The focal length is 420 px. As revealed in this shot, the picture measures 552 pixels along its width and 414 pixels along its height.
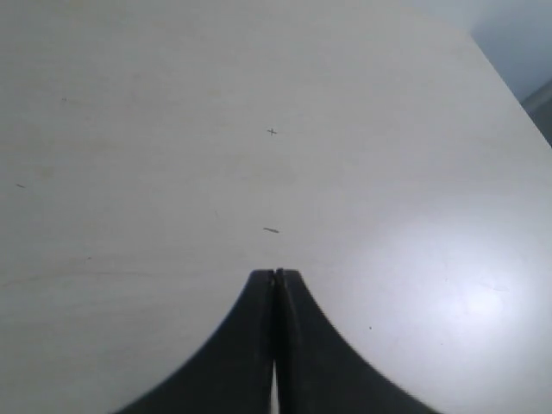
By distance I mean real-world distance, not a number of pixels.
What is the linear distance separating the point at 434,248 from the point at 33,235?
34.8 centimetres

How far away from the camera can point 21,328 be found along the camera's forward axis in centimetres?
20.2

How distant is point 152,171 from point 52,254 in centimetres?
8.6

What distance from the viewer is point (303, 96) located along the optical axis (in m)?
0.449

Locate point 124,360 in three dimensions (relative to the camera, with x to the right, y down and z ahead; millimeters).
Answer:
(-76, 88, 218)

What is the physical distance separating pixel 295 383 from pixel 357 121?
1.434 feet

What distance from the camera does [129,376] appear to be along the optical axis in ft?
0.707

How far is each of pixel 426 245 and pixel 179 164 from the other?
0.836 feet

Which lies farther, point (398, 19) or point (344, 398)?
point (398, 19)

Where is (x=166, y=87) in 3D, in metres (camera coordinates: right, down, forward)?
(-0.088, -0.081, 0.345)

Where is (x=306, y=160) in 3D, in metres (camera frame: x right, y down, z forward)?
(0.030, -0.025, 0.390)

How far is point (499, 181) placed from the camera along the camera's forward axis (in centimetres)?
59.9

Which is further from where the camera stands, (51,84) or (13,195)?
(51,84)

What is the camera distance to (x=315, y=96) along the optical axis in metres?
0.461

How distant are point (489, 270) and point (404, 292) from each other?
0.149m

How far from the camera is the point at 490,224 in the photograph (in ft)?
1.679

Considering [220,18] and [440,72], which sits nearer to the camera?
[220,18]

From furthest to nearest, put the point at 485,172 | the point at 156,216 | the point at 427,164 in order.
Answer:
the point at 485,172, the point at 427,164, the point at 156,216

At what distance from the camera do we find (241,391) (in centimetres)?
6.3

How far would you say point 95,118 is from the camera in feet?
0.953

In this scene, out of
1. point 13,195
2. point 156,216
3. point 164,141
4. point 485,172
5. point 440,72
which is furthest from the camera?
point 440,72

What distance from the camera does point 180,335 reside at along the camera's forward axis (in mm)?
240

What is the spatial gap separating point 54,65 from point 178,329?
0.200 meters
